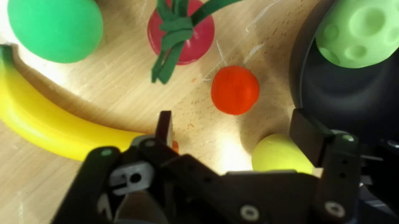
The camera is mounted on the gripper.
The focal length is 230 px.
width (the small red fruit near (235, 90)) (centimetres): 3.9
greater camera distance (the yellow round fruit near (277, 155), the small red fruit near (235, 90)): yellow round fruit
